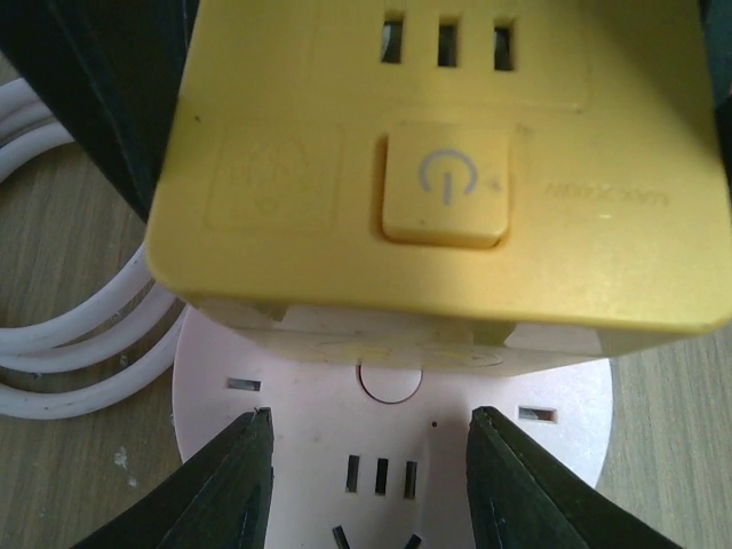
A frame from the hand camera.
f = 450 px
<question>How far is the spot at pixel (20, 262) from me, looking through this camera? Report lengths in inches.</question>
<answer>5.6</answer>
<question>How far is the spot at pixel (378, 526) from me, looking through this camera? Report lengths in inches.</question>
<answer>3.7</answer>
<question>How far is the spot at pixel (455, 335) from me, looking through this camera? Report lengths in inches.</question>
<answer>2.1</answer>
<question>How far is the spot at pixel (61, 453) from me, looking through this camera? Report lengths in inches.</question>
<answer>5.0</answer>
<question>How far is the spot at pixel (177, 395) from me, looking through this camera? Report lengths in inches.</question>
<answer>4.0</answer>
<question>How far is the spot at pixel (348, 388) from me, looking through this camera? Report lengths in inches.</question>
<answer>4.0</answer>
